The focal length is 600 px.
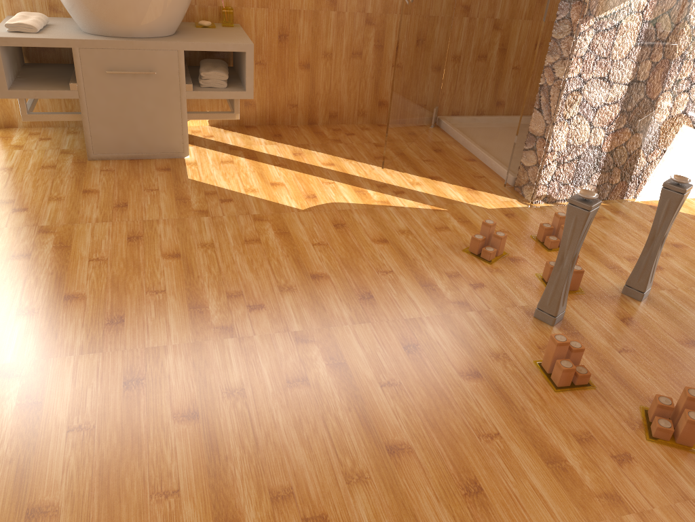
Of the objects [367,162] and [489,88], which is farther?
[489,88]

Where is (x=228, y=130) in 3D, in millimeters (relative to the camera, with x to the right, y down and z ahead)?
(-689, -752, 3483)

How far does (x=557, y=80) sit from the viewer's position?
2.64 metres

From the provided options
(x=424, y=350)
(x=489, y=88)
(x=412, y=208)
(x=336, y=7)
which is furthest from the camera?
(x=489, y=88)

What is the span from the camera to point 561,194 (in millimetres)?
2932

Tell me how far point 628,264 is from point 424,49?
1.54 metres

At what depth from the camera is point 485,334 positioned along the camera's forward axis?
2004mm

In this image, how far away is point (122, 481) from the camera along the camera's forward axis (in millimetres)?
1391

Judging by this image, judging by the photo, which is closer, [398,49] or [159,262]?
[159,262]

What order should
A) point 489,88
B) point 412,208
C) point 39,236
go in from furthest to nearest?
1. point 489,88
2. point 412,208
3. point 39,236

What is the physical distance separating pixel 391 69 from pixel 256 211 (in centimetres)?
156

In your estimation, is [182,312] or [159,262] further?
[159,262]

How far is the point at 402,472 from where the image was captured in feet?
4.86

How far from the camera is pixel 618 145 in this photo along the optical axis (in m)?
2.88

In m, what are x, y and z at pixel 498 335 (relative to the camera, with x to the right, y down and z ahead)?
(0.50, 0.25, 2.00)

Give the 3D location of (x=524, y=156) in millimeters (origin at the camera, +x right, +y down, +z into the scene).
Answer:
(859, -506, 2923)

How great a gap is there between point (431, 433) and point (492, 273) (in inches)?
36.1

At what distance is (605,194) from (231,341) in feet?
6.88

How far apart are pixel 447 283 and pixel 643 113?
1392 millimetres

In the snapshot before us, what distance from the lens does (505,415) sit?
1682 mm

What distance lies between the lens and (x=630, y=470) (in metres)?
1.55

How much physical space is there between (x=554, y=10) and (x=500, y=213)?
908 millimetres

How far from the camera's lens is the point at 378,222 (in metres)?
2.64
